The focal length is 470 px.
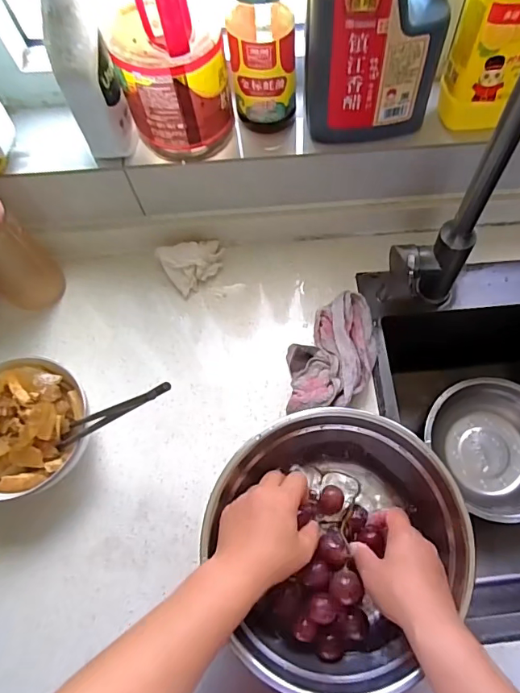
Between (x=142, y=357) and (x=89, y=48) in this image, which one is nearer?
(x=89, y=48)

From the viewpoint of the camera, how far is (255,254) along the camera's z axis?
670mm

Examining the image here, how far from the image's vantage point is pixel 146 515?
0.543 m

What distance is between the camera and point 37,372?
0.546 metres

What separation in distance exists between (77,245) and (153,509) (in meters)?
0.375

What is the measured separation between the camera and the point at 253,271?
0.663 metres

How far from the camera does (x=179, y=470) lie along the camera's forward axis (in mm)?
559

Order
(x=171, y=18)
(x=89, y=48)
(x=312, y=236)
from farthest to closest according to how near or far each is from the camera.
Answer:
1. (x=312, y=236)
2. (x=89, y=48)
3. (x=171, y=18)

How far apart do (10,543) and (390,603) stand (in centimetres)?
41.1

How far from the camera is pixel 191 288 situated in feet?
2.122

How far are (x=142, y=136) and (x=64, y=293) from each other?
24.2 centimetres

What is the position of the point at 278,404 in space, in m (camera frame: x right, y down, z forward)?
(0.025, 0.072, 0.580)

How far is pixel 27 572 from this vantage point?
531 mm

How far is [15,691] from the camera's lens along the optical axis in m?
0.493

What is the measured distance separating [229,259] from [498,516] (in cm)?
52.9

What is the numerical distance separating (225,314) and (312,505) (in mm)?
273

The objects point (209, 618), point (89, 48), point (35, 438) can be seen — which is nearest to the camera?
point (209, 618)

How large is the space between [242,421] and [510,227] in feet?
1.575

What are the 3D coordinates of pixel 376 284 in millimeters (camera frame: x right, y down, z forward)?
(165, -87, 645)

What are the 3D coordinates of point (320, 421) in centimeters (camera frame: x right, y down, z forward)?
(6.5, 7.9, 49.2)

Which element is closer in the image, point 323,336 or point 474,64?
point 474,64

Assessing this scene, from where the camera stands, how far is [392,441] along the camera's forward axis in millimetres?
484

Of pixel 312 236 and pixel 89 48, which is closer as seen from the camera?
pixel 89 48
